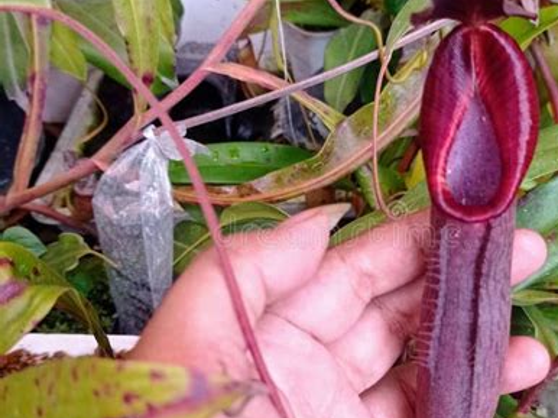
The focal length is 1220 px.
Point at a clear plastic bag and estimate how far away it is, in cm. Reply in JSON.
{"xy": [139, 226], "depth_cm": 70.4}
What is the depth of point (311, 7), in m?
0.926
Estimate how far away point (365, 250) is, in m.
0.606
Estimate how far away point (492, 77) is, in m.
0.558
